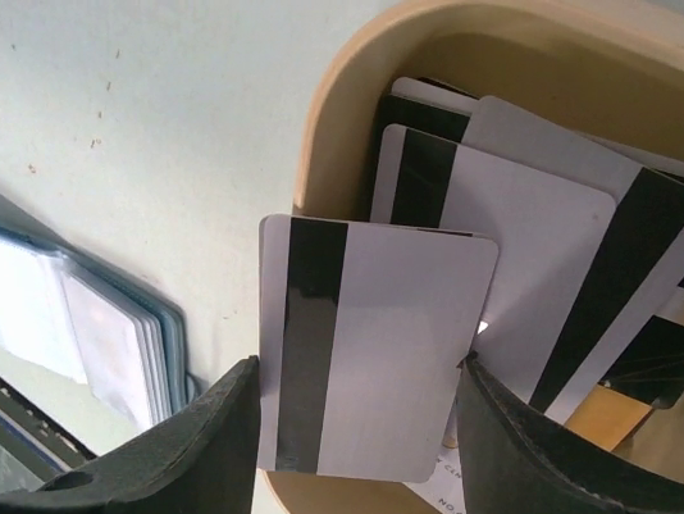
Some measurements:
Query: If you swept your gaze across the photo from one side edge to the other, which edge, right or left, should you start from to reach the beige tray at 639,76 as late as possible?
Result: Left
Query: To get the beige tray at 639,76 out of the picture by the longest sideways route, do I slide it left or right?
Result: Left
